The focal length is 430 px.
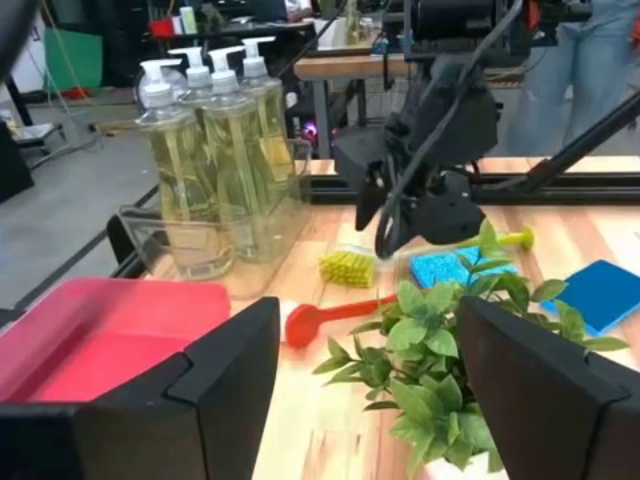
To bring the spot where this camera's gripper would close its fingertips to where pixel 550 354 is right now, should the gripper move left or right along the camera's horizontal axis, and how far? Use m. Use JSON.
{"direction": "right", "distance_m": 0.026}

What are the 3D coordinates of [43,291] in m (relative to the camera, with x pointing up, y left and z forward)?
(-0.248, 1.336, 2.106)

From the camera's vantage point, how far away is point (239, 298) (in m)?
0.495

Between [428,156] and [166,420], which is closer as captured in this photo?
[166,420]

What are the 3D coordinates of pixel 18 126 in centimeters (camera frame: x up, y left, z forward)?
(104.1, 275.7, 399.4)

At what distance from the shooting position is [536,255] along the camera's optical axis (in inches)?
19.81

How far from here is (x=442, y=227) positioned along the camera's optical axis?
1.284 feet

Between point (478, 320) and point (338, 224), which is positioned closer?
point (478, 320)

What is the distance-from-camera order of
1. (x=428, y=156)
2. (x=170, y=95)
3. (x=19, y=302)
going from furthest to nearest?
(x=19, y=302)
(x=170, y=95)
(x=428, y=156)

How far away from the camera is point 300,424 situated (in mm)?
345

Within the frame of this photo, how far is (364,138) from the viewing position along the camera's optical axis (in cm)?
41.2

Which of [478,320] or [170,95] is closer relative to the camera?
[478,320]

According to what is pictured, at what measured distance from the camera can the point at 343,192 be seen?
26.40 inches

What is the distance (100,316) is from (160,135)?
0.202 meters

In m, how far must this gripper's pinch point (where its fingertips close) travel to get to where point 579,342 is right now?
0.182

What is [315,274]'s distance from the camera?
51.9cm

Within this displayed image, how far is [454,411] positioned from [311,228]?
424 millimetres

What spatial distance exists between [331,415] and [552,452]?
0.303 meters

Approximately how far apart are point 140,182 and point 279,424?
3165 mm

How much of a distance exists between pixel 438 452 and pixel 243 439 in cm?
15.1

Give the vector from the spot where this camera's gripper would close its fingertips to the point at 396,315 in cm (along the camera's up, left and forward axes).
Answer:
(-2.2, -2.9, 12.9)

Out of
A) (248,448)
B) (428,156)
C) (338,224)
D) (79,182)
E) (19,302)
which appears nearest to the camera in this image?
(248,448)

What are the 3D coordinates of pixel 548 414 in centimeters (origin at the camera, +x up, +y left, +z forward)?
(-2.8, -3.7, 6.8)

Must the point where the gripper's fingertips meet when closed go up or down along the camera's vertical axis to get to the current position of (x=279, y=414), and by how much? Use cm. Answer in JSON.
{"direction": "down", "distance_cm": 12.4}

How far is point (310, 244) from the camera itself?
57.8 centimetres

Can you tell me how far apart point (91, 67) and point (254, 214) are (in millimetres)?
5386

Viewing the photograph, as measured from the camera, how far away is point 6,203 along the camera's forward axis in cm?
305.4
